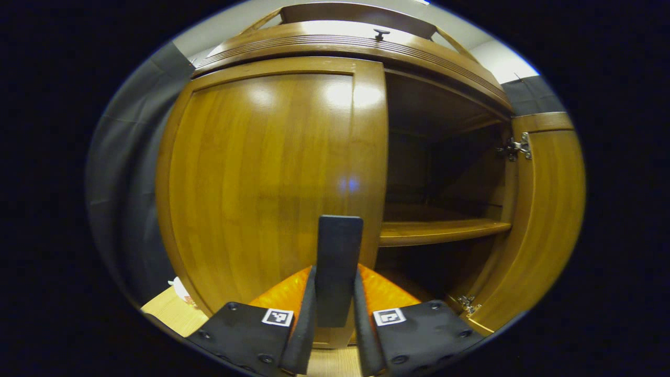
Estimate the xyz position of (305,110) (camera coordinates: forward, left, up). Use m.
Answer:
(0.140, 0.027, 0.085)

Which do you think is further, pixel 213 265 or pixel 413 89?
pixel 413 89

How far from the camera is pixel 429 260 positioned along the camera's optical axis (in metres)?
0.427

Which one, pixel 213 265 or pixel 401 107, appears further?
pixel 401 107

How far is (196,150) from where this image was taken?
0.445 ft

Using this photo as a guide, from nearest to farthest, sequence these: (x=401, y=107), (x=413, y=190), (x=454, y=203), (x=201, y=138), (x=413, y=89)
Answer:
(x=201, y=138) < (x=413, y=89) < (x=401, y=107) < (x=454, y=203) < (x=413, y=190)

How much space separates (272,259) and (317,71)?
0.746 ft

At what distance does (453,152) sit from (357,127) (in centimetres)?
39.8

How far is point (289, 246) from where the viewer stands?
14.8cm

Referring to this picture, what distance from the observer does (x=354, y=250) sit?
112 mm

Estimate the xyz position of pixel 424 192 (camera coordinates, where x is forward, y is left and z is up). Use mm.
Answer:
(514, -309, -8)

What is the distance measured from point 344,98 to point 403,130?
38.7 centimetres

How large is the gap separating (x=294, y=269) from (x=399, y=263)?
51.6cm

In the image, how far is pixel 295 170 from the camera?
0.144m

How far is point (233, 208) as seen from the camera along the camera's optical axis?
0.470 ft

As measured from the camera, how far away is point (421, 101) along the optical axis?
221mm

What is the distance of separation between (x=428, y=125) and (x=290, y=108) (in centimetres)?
36.6

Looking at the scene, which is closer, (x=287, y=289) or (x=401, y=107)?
(x=287, y=289)

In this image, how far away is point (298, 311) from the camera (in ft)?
0.219

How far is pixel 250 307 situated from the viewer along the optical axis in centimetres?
6.1

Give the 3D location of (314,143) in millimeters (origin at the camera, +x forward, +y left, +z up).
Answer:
(143, 17, 48)

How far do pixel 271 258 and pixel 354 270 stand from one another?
0.283 ft

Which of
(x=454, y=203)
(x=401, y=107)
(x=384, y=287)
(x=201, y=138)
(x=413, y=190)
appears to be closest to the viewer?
(x=384, y=287)
